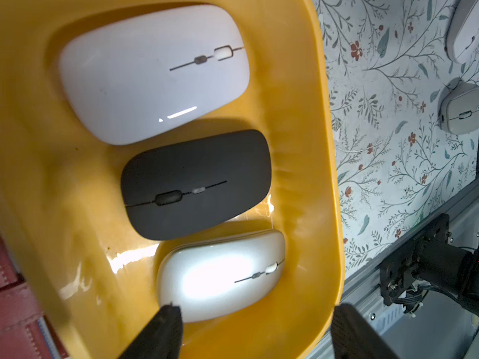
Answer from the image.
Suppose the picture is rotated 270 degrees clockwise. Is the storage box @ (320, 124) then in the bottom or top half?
top
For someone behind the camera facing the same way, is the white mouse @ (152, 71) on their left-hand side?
yes
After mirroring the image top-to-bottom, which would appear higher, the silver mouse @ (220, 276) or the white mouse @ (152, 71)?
the silver mouse
